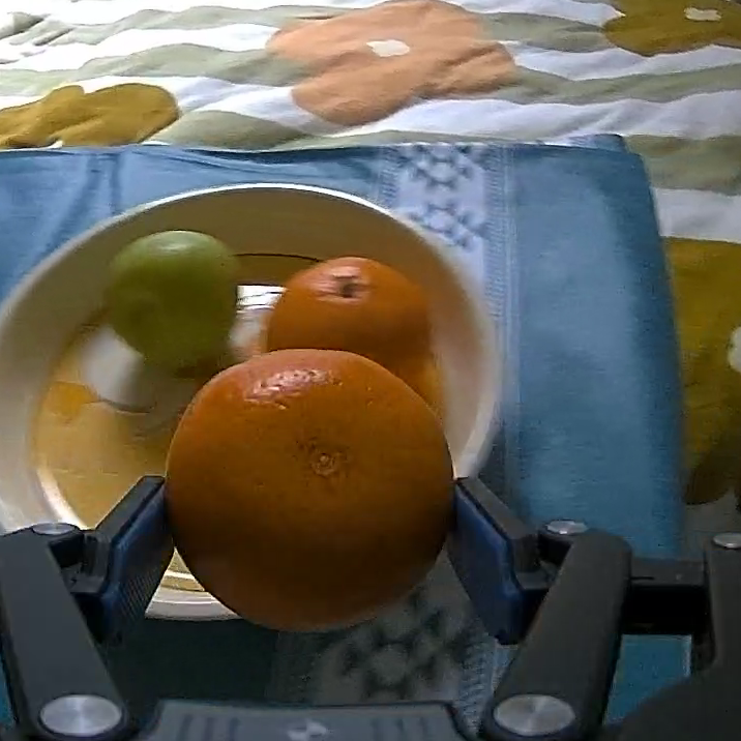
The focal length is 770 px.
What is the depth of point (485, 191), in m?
0.372
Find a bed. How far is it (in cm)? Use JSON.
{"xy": [191, 26], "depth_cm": 94.9}
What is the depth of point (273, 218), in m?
0.341
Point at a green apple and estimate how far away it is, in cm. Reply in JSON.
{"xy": [176, 295], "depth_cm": 28.0}
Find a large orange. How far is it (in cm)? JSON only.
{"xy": [310, 486], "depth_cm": 11.8}
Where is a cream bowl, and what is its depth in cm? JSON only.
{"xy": [5, 347], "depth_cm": 29.4}
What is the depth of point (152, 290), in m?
0.281
